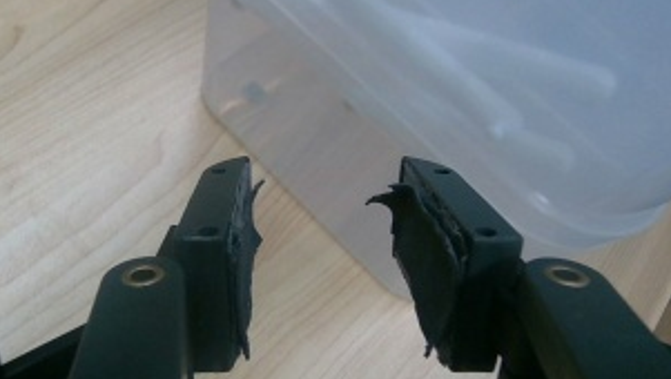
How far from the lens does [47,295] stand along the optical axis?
0.19m

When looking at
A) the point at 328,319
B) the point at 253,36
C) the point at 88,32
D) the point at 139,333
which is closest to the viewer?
the point at 139,333

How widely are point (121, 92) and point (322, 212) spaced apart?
0.397 ft

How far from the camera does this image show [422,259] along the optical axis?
95mm

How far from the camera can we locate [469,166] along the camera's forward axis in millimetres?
159

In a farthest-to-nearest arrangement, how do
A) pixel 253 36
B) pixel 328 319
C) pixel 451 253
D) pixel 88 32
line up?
pixel 88 32 → pixel 328 319 → pixel 253 36 → pixel 451 253

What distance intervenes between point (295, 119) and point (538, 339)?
0.15 metres

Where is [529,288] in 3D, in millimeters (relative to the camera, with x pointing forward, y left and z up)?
(75, -29, -15)

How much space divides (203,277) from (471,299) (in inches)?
1.75

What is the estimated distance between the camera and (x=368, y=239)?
0.792ft

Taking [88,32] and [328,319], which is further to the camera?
[88,32]

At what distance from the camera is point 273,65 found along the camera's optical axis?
193mm

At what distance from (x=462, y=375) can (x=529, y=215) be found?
11.0 cm

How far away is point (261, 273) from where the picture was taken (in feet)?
0.74

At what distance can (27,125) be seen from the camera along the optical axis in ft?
0.72

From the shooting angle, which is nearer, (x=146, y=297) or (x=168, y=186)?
(x=146, y=297)

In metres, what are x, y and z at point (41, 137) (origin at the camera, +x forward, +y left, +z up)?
(0.220, 0.142, 0.025)

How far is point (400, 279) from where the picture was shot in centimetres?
24.0

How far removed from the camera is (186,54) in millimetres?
265

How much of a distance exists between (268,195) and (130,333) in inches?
7.31

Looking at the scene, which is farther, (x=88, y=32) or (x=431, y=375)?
(x=88, y=32)

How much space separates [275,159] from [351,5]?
0.10m

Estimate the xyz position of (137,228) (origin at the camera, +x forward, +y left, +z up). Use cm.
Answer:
(21.6, 9.2, -1.8)
